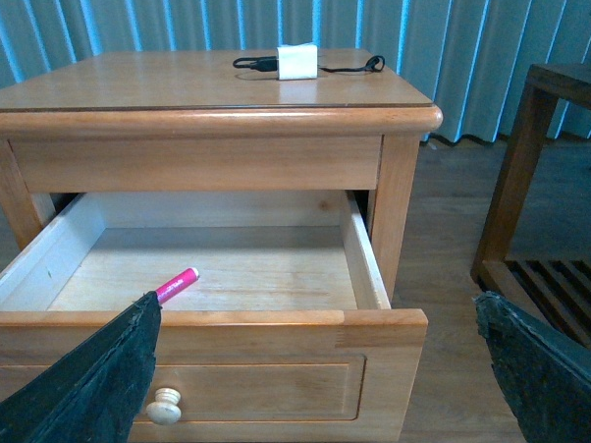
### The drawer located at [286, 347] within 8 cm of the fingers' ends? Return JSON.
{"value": false}

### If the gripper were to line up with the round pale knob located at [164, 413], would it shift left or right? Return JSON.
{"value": "left"}

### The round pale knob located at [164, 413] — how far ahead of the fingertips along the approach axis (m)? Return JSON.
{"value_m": 0.092}

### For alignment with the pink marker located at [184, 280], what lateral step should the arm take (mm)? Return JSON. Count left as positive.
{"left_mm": 121}

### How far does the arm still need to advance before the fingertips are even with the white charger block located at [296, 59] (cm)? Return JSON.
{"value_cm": 41.3}

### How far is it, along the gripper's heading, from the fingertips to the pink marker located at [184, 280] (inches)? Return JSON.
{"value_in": 10.8}

